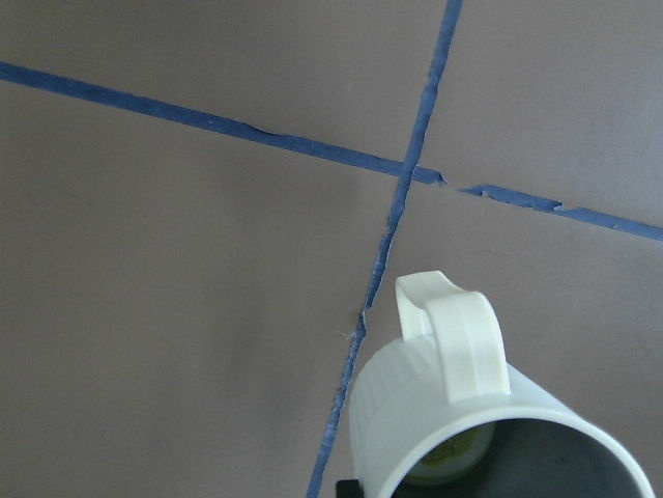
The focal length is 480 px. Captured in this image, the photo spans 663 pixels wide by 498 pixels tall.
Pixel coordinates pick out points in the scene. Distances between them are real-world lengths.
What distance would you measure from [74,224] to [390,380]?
9.20 inches

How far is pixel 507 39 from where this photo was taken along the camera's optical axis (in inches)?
12.55

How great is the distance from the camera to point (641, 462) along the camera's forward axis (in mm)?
450

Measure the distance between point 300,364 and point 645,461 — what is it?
1.147 ft

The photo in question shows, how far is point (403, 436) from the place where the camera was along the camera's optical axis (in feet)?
0.48

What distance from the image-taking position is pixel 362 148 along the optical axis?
1.059 feet

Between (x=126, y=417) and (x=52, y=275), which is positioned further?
(x=126, y=417)

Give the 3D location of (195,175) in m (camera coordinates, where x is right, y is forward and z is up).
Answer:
(-0.088, 0.309, 0.049)

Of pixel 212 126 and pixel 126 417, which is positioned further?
pixel 126 417

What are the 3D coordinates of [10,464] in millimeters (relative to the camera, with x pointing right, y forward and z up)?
(-230, 342, -152)

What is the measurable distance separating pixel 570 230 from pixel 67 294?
36.1 cm

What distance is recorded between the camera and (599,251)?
0.38 m

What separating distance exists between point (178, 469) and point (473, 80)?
35.4 cm

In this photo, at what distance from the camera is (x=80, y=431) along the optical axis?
344 millimetres

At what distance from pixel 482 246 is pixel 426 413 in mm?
233

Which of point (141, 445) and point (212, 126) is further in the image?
point (141, 445)

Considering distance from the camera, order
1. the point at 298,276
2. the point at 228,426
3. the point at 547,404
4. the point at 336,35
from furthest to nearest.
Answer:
the point at 228,426
the point at 298,276
the point at 336,35
the point at 547,404

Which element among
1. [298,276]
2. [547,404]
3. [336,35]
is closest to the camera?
[547,404]

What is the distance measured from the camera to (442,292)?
0.556ft

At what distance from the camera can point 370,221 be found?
0.34 meters

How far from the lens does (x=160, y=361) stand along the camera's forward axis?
340mm

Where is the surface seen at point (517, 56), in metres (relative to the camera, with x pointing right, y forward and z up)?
(0.124, 0.323, 0.131)

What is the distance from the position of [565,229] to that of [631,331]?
4.66 inches
